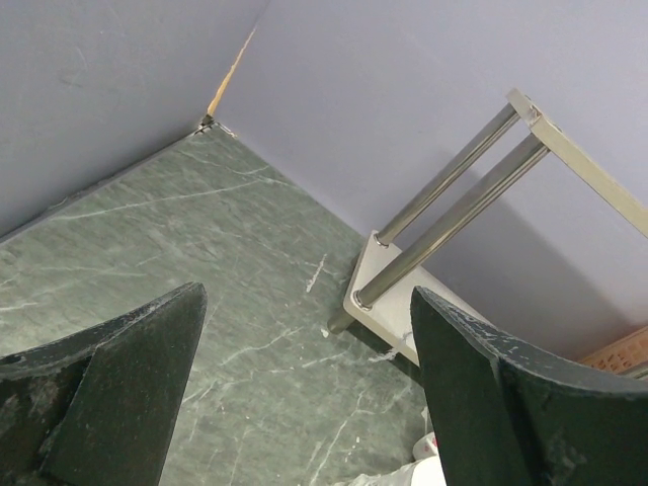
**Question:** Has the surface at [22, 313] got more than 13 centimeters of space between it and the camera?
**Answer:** yes

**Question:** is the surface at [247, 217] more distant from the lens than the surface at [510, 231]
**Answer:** no

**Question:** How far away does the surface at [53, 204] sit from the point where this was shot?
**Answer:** around 42.0 centimeters

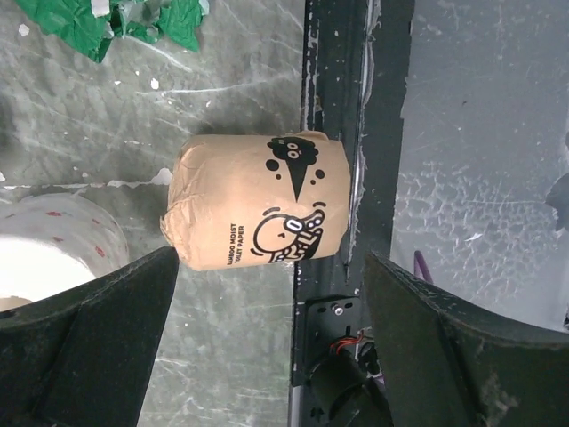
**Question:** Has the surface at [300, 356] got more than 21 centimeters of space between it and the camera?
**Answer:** yes

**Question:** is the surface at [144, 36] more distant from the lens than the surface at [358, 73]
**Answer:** no

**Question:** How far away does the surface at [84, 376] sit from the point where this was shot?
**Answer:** around 7.8 centimeters

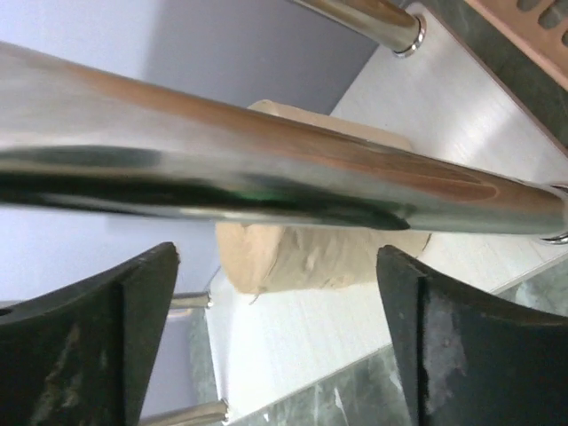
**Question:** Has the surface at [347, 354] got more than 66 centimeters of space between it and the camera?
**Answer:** no

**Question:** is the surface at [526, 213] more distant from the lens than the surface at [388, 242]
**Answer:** no

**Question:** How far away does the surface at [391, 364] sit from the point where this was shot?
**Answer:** around 32.1 centimeters

